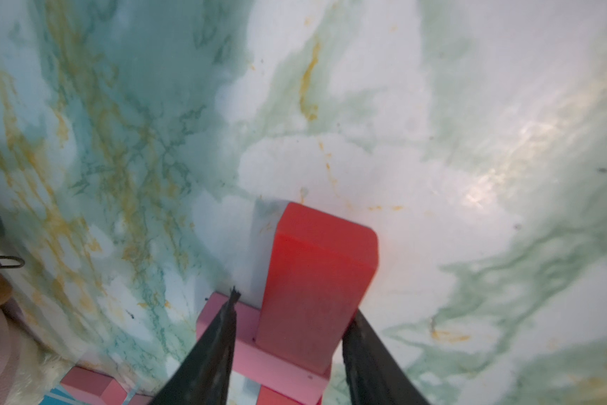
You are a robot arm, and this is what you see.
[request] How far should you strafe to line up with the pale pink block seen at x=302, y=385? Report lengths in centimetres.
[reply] Roughly 0.7 cm to the right.
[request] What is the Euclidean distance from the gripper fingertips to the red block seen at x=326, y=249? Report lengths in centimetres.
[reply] My estimate: 4.5 cm.
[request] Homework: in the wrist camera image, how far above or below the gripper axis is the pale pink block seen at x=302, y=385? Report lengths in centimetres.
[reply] Looks like 2.7 cm down.
